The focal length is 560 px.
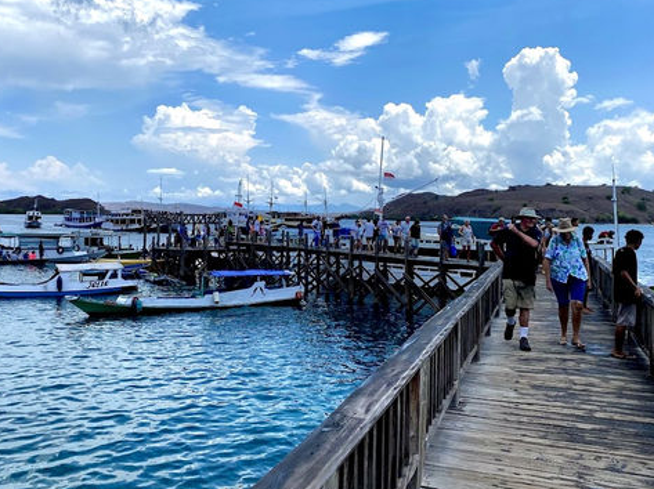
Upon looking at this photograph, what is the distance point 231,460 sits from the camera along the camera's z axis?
12.1 metres

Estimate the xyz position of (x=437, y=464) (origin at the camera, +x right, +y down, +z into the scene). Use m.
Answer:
(0.93, 1.86, 4.91)

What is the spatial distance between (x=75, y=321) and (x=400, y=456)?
2810 centimetres

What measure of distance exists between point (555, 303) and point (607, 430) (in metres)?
9.15

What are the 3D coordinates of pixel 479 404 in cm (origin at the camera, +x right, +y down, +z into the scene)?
(172, 181, 655)

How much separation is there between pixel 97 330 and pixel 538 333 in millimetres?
21228

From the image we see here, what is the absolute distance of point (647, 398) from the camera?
6.81 m

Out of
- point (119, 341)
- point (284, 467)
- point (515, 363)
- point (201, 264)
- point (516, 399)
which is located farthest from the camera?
point (201, 264)

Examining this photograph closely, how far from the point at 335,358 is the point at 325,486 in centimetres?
1957

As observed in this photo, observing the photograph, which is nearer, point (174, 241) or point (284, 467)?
point (284, 467)

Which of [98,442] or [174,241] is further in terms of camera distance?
[174,241]

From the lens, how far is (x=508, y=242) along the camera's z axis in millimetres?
8698

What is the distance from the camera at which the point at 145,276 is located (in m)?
47.3

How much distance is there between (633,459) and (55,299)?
3607cm

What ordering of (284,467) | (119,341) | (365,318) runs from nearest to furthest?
(284,467), (119,341), (365,318)

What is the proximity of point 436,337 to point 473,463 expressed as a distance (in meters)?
1.19

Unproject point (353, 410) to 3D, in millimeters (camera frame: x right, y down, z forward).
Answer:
(130, 832, 2878)

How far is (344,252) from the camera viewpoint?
36.3 metres

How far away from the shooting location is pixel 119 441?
507 inches

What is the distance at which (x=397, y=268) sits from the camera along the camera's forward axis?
3821 centimetres

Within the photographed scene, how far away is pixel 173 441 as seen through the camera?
509 inches

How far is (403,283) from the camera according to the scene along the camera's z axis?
33.4 metres

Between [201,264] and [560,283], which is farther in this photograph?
[201,264]
